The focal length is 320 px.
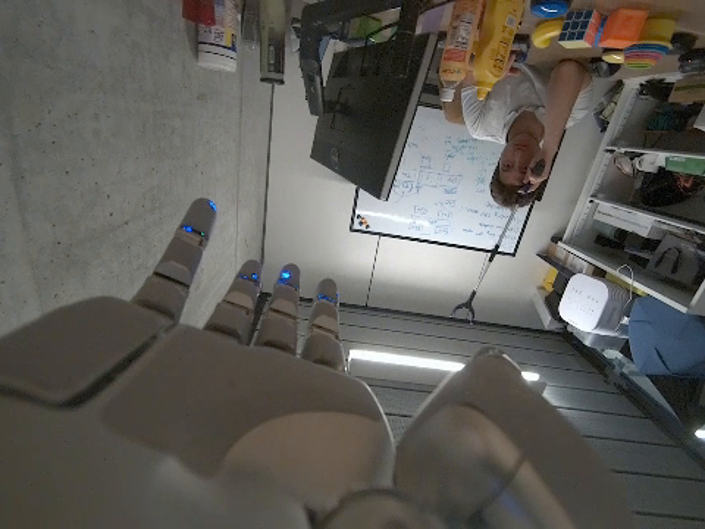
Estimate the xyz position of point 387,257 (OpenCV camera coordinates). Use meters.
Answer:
(0.260, -0.046, 2.513)

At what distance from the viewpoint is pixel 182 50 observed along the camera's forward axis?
2.779ft

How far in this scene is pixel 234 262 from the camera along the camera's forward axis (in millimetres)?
1663

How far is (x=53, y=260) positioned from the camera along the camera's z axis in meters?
0.49

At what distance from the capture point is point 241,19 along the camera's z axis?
1.06 meters

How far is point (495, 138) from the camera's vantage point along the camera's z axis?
1487 mm

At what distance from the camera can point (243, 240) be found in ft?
5.85

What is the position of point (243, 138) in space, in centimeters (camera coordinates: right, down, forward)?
(-52.1, -54.9, 153.1)

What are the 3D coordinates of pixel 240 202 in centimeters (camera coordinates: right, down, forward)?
(-57.0, -29.1, 162.4)

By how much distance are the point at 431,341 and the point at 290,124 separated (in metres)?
1.71

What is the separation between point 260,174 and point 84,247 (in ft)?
5.14

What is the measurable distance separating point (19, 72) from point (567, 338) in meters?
3.35

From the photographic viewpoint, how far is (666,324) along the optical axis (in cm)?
167.9

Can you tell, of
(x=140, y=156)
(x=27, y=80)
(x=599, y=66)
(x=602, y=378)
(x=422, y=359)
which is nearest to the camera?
(x=27, y=80)

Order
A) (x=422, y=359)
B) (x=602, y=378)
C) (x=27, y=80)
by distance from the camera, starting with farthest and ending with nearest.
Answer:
(x=602, y=378), (x=422, y=359), (x=27, y=80)

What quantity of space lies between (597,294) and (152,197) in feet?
7.34

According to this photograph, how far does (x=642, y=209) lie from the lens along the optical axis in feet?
6.90

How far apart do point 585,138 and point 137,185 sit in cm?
265.9

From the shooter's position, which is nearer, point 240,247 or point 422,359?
point 240,247

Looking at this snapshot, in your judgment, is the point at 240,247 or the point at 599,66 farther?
the point at 240,247

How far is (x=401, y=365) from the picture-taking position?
1.95 meters

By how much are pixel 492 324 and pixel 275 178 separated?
2.06m

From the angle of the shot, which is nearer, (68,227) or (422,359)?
(68,227)
